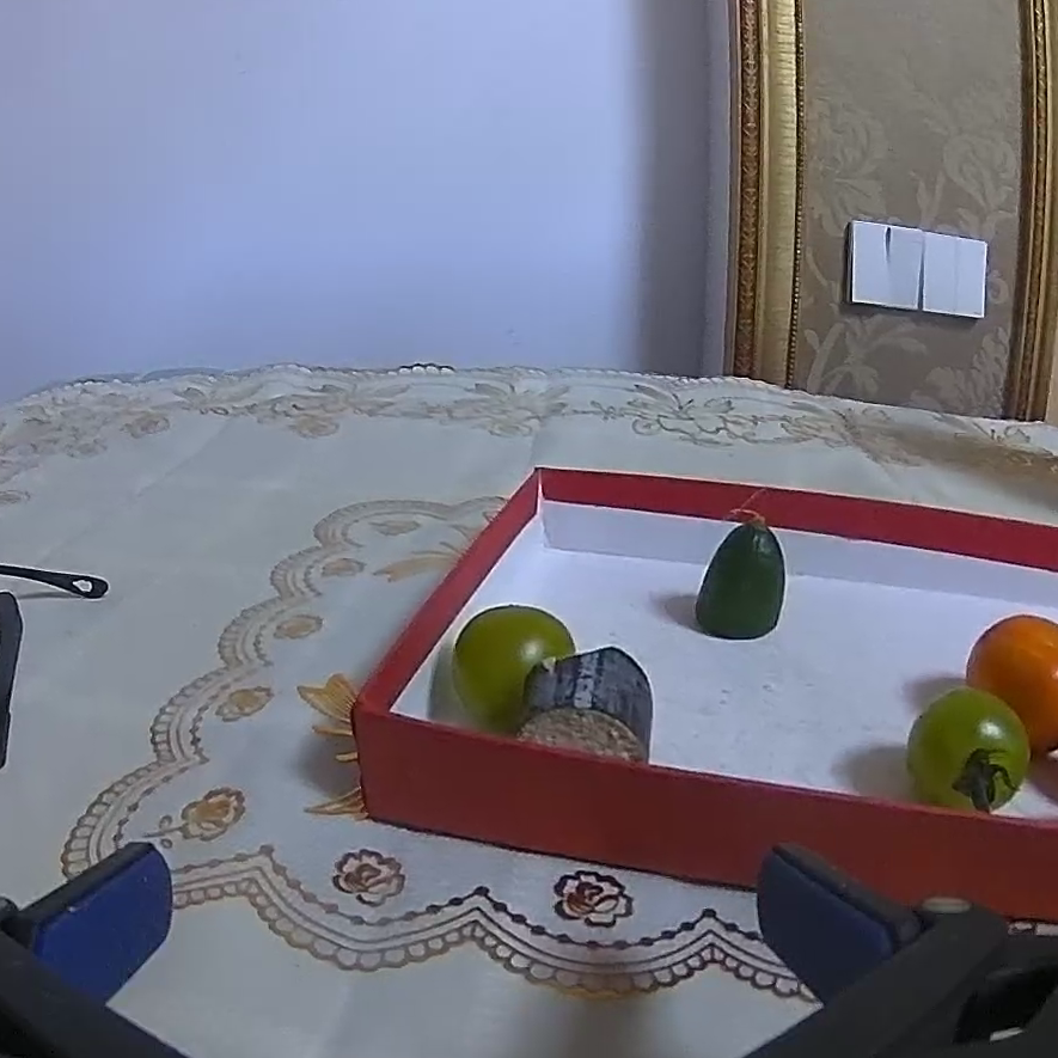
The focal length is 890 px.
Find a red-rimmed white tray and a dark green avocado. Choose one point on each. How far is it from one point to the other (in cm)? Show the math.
Red-rimmed white tray: pixel (780, 733), depth ≈ 24.8 cm
Dark green avocado: pixel (740, 598), depth ≈ 29.0 cm
Difference across the image ≈ 4.1 cm
Depth difference = 29.0 - 24.8 = 4.2 cm
Straight-line distance = sqrt(difference across the image^2 + depth difference^2) = sqrt(4.1^2 + 4.2^2) = 5.9 cm
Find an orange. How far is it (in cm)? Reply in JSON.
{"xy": [1032, 662], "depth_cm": 22.3}
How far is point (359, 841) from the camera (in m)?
0.215
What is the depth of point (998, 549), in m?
0.312
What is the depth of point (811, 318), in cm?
84.9
